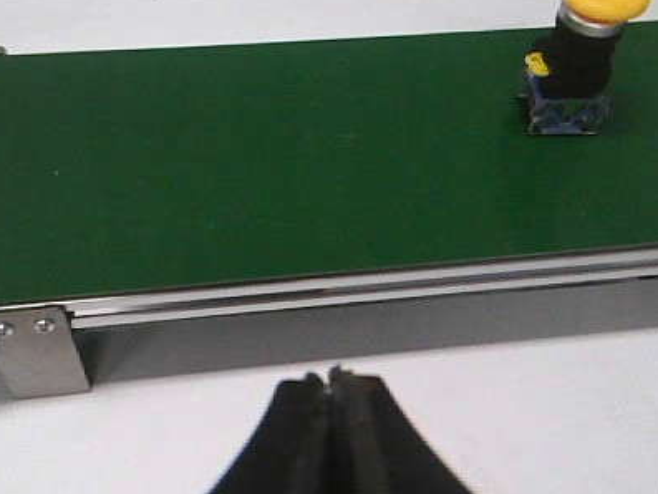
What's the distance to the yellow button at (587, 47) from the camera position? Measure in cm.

36 centimetres

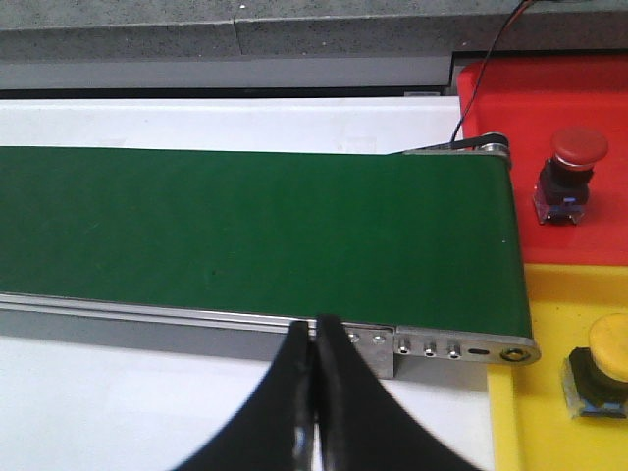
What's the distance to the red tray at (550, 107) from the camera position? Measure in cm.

49 centimetres

